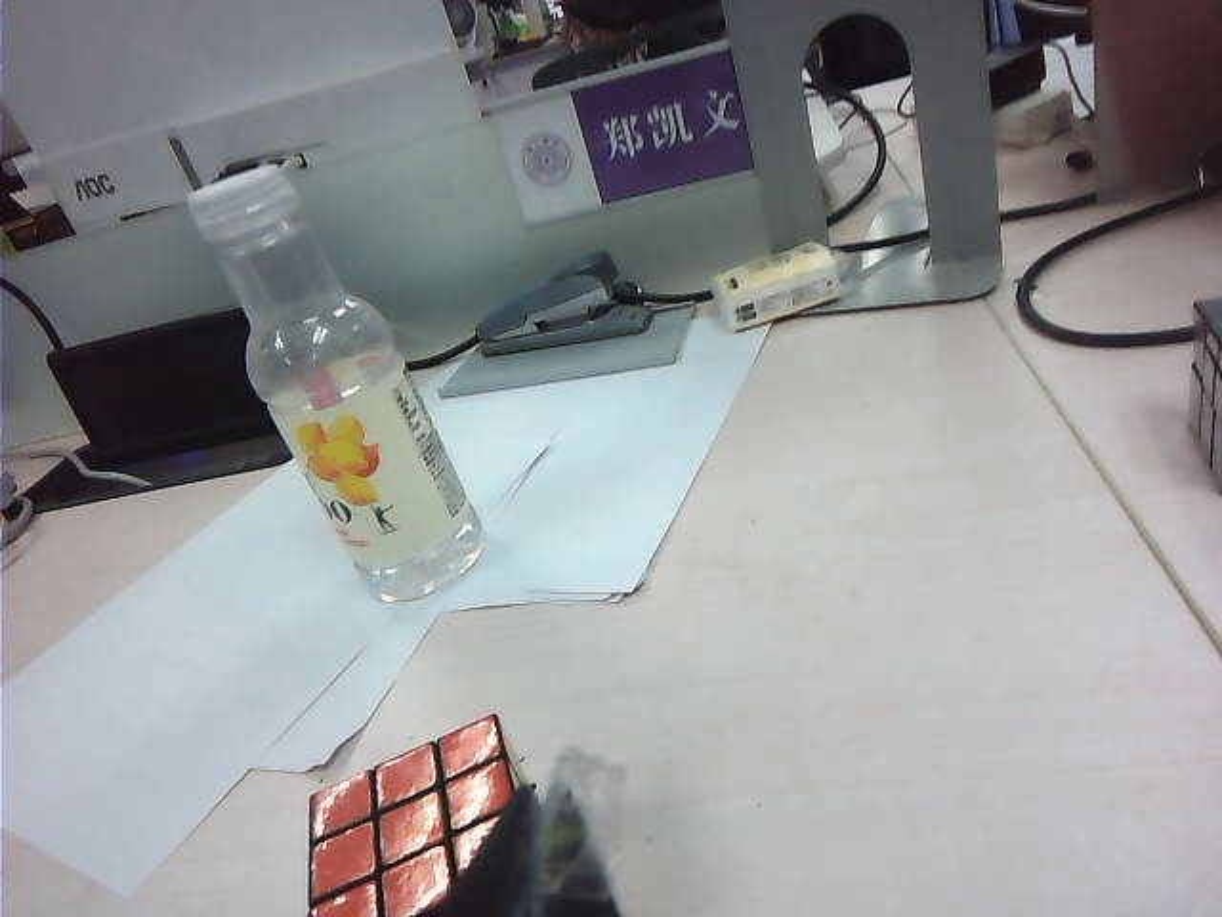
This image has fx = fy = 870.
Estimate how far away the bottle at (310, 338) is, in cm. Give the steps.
Physical size ≈ 19.9 cm
Endpoints: (221, 182), (449, 580)
Size in pixels = √((449 − 221)² + (580 − 182)²) = 459 px
Distance = focal length × physical size ÷ size in pixels = 870 × 19.9 ÷ 459 = 37.7 cm
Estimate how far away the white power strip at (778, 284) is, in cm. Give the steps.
Physical size ≈ 8.1 cm
Endpoints: (716, 305), (836, 265)
Size in pixels = √((836 − 716)² + (305 − 265)²) = 126 px
Distance = focal length × physical size ÷ size in pixels = 870 × 8.1 ÷ 126 = 55.9 cm
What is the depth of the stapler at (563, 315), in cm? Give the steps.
Physical size ≈ 4.9 cm
Endpoints: (557, 274), (568, 342)
Size in pixels = √((568 − 557)² + (342 − 274)²) = 69 px
Distance = focal length × physical size ÷ size in pixels = 870 × 4.9 ÷ 69 = 61.8 cm
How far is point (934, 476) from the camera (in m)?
0.391
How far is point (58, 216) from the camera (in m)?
1.035
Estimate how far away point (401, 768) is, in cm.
24.8
